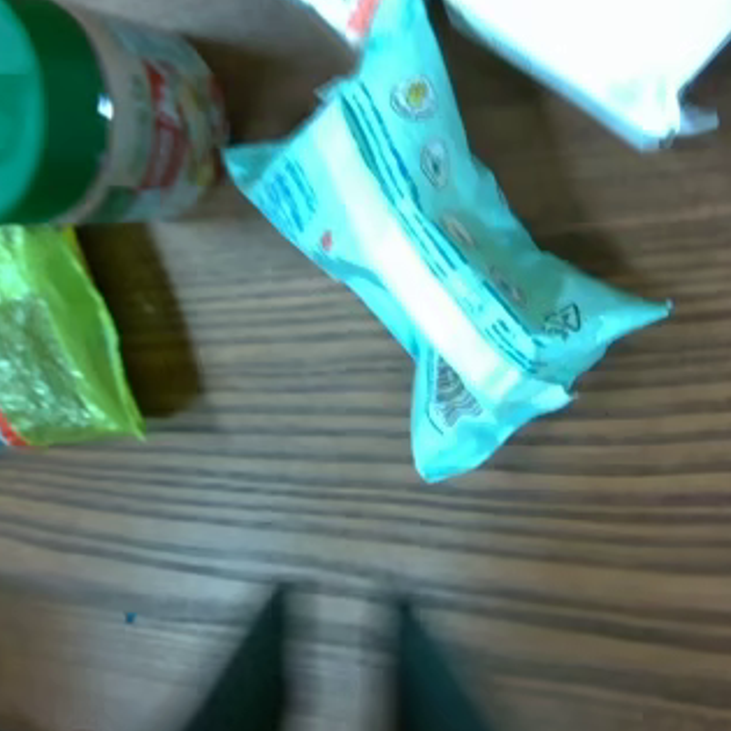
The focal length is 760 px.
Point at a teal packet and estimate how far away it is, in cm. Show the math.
Pixel: (374, 191)
Opposite edges: (319, 110), (557, 406)
Size in the image = sqrt((557 - 319)**2 + (406 - 110)**2) = 380 px
Physical size ~ 10.0 cm
Depth = focal length * physical size / size in the image = 760 * 10.0 / 380 = 20.0 cm
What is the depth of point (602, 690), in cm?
23.8
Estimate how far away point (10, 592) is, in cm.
37.0
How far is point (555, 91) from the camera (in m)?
0.21
